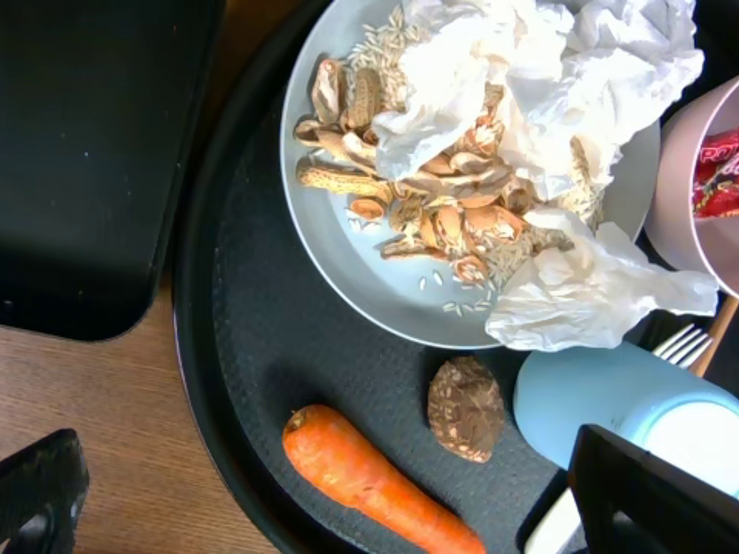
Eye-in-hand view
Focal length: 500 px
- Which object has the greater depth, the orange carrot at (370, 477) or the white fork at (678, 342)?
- The white fork
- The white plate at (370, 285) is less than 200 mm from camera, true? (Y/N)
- N
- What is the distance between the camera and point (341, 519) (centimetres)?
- Roughly 26.3 cm
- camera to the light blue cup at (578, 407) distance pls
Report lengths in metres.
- Roughly 0.228 m
